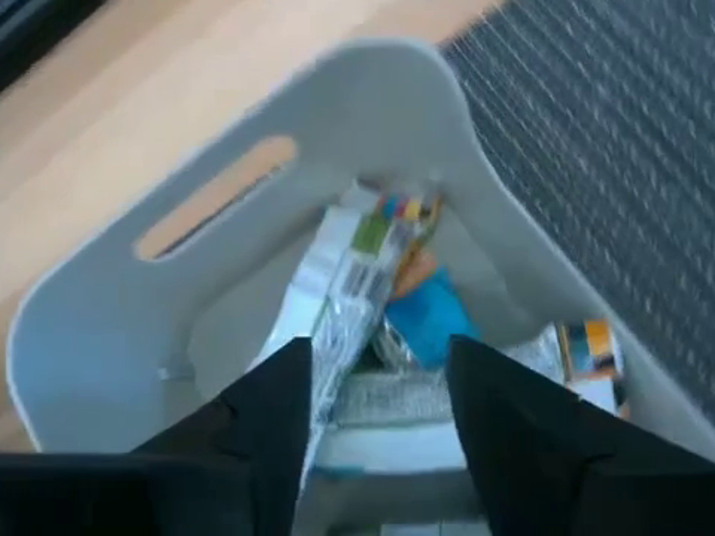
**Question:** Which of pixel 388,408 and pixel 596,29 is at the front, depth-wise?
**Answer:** pixel 388,408

